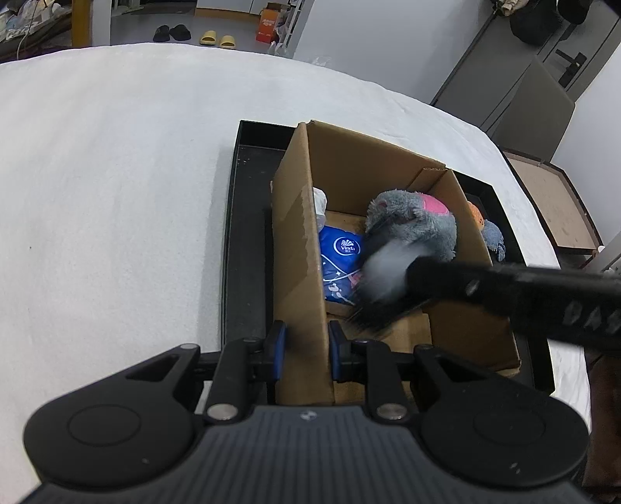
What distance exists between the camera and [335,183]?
26.5cm

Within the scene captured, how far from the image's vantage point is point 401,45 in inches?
48.06

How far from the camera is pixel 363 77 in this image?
4.647 ft

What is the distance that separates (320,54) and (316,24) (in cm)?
19.1

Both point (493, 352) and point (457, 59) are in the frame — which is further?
point (457, 59)

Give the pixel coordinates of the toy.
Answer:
(384, 271)

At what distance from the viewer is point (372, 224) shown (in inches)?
10.03

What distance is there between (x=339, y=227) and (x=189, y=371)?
0.228 metres

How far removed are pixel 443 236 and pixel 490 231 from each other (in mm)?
233

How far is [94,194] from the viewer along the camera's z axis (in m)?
0.233

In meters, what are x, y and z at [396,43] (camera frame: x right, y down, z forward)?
(0.490, -1.195, 1.212)

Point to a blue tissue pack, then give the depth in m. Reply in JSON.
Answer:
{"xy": [342, 256], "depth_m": 0.235}

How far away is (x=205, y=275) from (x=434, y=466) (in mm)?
223

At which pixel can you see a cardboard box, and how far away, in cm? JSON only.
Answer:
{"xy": [299, 248], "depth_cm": 16.6}

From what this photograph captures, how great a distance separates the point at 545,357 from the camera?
0.943 feet

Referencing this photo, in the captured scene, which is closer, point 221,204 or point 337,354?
point 337,354

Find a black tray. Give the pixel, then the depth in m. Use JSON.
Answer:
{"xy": [245, 248], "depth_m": 0.256}

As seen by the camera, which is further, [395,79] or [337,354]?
[395,79]

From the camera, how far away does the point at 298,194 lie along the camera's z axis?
0.591ft

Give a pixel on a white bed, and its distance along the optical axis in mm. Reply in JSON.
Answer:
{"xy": [117, 194], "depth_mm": 242}

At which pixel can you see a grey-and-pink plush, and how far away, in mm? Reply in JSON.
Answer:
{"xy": [419, 225], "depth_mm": 216}

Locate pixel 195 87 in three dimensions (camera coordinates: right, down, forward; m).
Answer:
(-0.179, -0.277, 0.379)

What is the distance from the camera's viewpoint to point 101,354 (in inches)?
6.71
